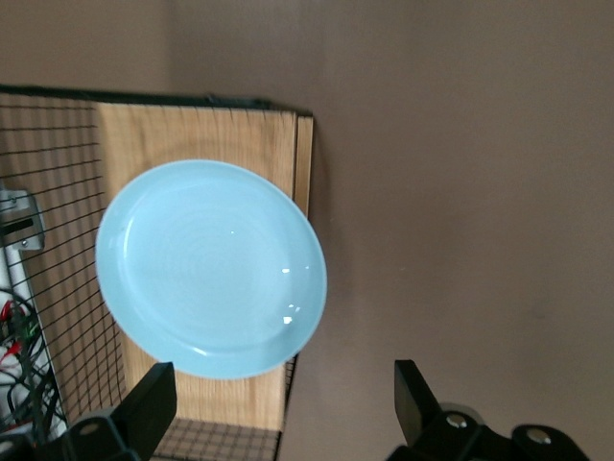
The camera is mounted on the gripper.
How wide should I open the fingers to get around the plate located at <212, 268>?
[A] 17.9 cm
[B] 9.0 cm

A

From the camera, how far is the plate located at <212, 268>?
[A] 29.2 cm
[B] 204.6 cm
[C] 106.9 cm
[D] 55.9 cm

A

